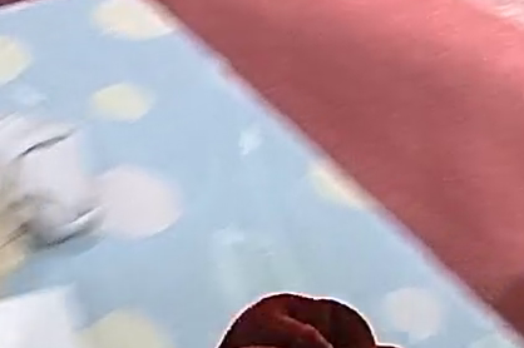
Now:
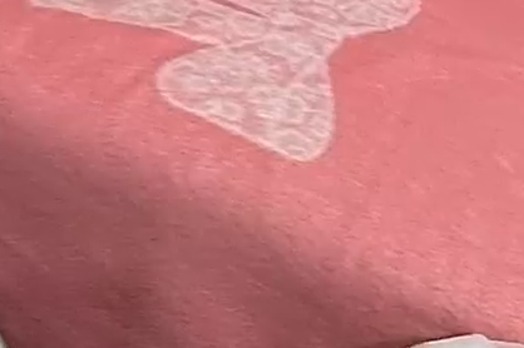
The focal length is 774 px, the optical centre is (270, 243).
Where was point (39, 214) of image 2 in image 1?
[350, 102]
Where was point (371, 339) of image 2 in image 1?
out of view
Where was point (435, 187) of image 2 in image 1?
out of view
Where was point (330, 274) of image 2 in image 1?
out of view
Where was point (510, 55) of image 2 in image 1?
out of view
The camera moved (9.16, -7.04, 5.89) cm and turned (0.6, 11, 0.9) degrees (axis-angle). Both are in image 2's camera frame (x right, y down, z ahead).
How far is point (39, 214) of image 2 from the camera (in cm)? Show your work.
In image 1: (350, 102)
Lens distortion: too large to triangulate
Depth ≈ 44.3 cm
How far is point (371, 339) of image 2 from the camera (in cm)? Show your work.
In image 1: out of view, so can't triangulate
Depth ≈ 40.9 cm
